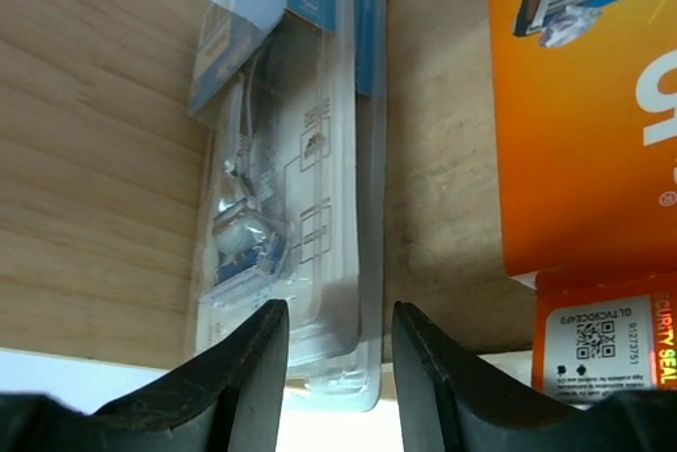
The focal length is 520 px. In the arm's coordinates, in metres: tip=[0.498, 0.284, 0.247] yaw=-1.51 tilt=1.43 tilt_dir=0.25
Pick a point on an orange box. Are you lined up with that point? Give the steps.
Orange box: at (627, 28)
Going straight down, the gripper lands at: (334, 306)
Gap right in the picture ≈ 0.092 m
Gap up in the picture ≈ 0.032 m
Picture right, in the arm's axes = (cos(yaw), sin(yaw)) = (cos(-1.51), sin(-1.51)) = (0.061, -0.998)
Picture up, in the arm's axes = (-sin(yaw), cos(yaw)) = (0.998, 0.061)
Move = gap right * picture right + gap up * picture up = 0.092 * (0.061, -0.998) + 0.032 * (0.998, 0.061) = (0.038, -0.090) m
Target = tip + move = (0.498, 0.284) + (0.038, -0.090) = (0.536, 0.194) m
Distance to move = sqrt(0.038^2 + (-0.090)^2) = 0.098 m
Lined up (within 0.02 m)? 0.098 >= 0.02, so no
